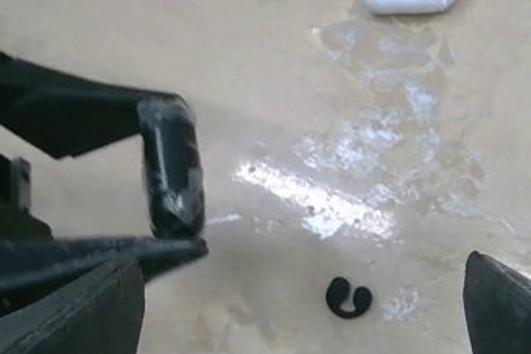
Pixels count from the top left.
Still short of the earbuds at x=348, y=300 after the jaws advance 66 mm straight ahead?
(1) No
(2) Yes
2

